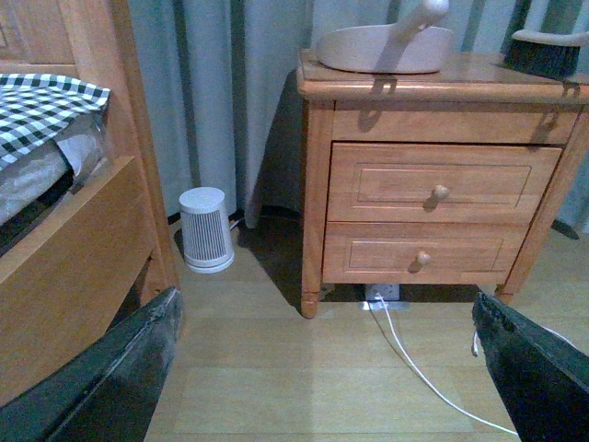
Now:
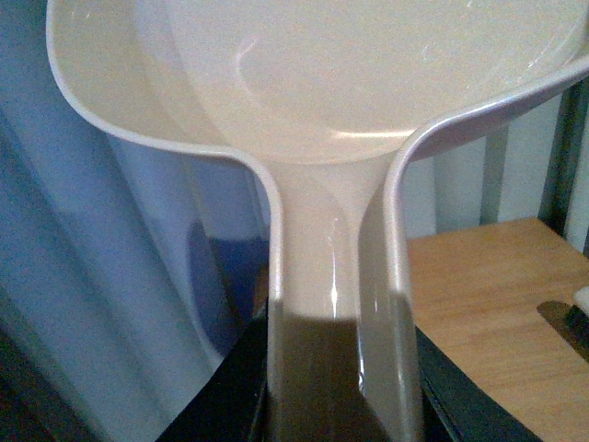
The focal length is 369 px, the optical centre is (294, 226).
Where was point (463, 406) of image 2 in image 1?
on the gripper
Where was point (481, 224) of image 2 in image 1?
hidden
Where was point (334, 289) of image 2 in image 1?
out of view
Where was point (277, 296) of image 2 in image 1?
moved
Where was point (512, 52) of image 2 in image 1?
out of view
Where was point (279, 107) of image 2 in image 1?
out of view
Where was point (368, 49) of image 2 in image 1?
out of view
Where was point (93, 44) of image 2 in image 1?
out of view
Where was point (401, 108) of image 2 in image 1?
out of view
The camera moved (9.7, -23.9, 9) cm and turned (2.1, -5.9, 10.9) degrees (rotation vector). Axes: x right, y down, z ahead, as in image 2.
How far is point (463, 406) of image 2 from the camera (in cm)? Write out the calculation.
In image 1: it moves with the camera, so can't triangulate
Depth by eye ≈ 6.4 cm
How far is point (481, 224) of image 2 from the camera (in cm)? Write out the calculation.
In image 1: hidden, so can't triangulate
Depth by eye ≈ 65.8 cm
